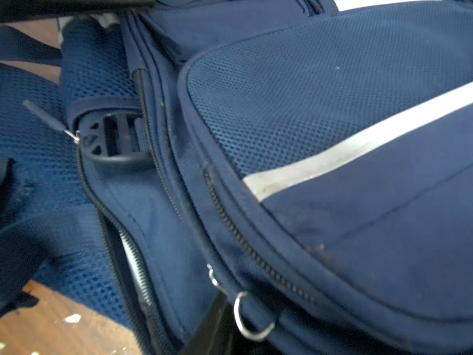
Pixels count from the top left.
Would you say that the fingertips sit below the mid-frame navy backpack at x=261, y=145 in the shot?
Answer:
Yes.
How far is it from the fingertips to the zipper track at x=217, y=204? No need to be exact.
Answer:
About 5 cm from the zipper track at x=217, y=204.
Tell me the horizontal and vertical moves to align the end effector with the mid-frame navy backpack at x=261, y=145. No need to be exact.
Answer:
Move the gripper 0 cm to the right and 6 cm up.
